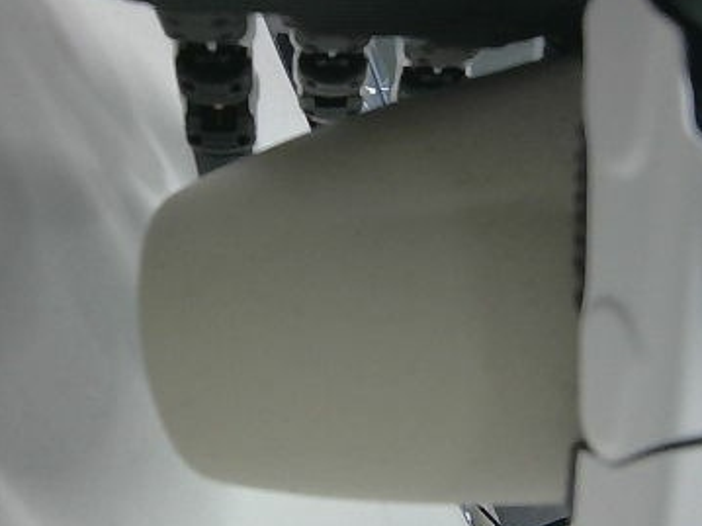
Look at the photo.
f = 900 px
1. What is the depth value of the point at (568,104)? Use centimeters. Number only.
10.5
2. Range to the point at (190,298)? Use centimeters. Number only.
12.4
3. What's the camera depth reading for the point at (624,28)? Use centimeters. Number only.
7.7
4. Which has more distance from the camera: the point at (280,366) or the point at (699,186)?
point at (280,366)
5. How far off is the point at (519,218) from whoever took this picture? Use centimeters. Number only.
10.3
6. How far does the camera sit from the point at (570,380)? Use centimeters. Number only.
10.3
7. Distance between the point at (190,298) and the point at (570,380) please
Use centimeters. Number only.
5.2
